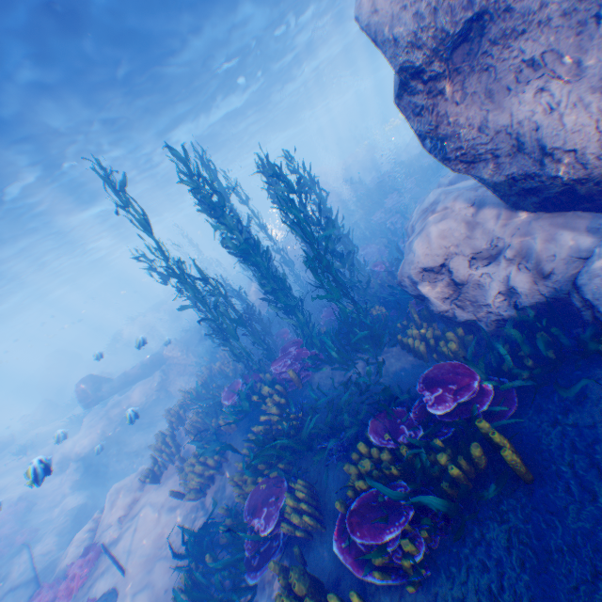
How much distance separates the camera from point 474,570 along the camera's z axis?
11.4 feet

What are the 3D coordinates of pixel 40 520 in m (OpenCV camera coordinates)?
(-13.53, 11.43, 15.66)

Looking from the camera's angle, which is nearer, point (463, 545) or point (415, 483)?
point (463, 545)

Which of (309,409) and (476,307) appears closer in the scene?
(476,307)

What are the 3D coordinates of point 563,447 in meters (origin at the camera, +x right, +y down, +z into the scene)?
(3.22, 1.79, 3.68)

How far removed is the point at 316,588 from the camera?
4.60 metres

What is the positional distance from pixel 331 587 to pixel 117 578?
6.83 meters

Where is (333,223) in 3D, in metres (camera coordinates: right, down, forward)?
(0.96, -2.29, 8.88)

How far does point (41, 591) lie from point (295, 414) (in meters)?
9.70

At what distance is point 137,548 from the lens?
27.3 ft

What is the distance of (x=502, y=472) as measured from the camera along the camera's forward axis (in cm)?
381

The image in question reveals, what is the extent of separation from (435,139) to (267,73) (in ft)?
72.1

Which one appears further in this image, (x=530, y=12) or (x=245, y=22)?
(x=245, y=22)

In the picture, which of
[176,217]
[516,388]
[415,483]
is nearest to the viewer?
[415,483]

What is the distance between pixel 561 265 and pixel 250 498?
23.4 feet

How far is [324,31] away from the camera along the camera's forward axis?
856 inches

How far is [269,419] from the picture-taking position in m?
8.00

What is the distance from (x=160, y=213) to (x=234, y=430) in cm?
4218

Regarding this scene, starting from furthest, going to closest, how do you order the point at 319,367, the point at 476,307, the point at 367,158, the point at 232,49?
the point at 367,158 > the point at 232,49 > the point at 319,367 > the point at 476,307

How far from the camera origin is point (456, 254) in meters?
6.15

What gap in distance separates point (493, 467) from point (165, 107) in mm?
20900

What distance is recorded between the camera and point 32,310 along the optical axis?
154 feet

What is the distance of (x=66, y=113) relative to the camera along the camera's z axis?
12109 millimetres
